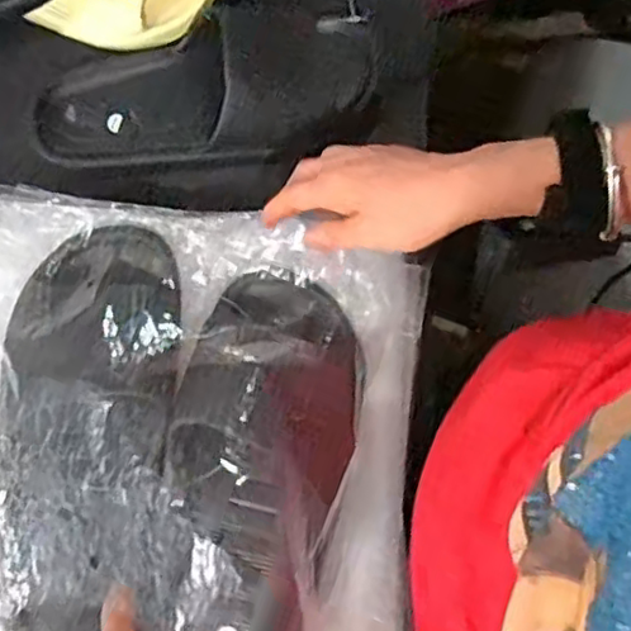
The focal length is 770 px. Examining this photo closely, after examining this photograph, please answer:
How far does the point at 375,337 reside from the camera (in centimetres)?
52.3

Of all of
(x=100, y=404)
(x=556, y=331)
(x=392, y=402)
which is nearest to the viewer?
(x=100, y=404)

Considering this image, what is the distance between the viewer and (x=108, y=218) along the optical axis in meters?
0.523

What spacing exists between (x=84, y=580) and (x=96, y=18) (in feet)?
1.365

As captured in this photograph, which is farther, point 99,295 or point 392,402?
point 392,402

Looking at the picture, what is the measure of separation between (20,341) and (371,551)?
248 mm

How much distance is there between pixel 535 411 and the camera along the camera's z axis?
412 millimetres

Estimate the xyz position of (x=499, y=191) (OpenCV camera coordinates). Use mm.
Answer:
(99, -67, 421)

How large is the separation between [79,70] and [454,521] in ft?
1.363

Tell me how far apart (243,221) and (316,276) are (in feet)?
0.210

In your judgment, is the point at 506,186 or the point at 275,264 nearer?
the point at 506,186

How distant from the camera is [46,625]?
422 millimetres

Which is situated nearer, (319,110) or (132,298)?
(132,298)

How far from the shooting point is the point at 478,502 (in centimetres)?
42.3

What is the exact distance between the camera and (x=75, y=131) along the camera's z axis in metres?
0.566

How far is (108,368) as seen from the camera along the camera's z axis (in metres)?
0.431

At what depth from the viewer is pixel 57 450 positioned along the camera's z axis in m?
0.425

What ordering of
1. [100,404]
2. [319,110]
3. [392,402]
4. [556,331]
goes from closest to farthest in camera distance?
[100,404] → [556,331] → [392,402] → [319,110]

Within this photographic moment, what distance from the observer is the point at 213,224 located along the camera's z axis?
529 mm

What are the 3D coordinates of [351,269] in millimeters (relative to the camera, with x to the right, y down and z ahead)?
(24, -32, 528)

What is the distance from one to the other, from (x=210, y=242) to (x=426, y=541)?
233 millimetres

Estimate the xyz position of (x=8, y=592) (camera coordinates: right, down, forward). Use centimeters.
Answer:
(-17.5, 15.7, 44.3)
